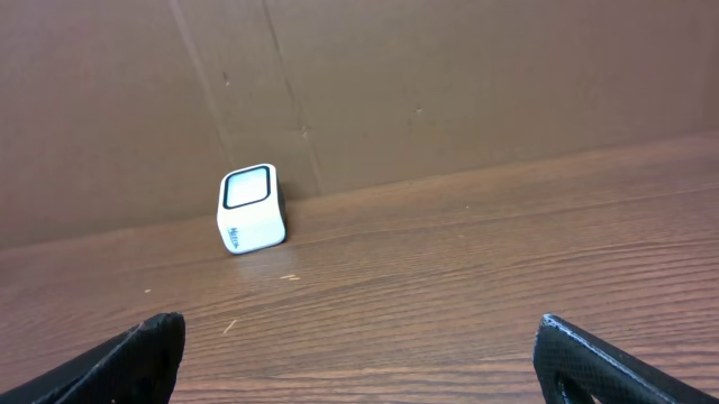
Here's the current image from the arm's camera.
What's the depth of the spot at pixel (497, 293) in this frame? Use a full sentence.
The camera sees the spot at pixel (497, 293) at a depth of 35.3 centimetres.
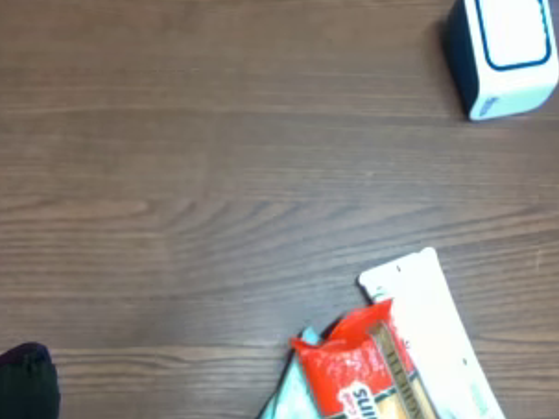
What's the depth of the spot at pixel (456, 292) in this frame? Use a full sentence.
The camera sees the spot at pixel (456, 292) at a depth of 54.0 centimetres.
